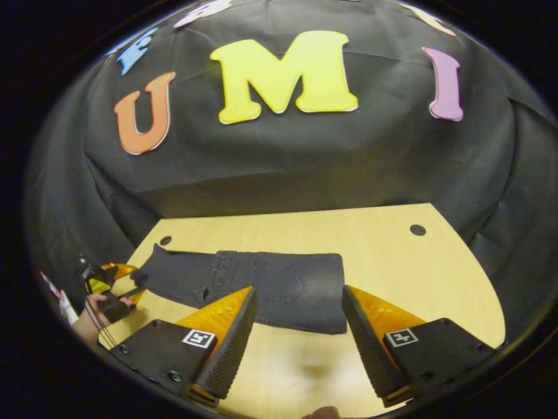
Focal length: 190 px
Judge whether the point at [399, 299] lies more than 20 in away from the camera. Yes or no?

no

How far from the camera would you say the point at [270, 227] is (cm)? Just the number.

62.3

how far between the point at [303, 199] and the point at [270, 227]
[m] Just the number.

0.152

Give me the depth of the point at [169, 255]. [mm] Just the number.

520

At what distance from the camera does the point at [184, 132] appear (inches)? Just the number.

19.3

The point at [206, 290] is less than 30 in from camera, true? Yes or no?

yes

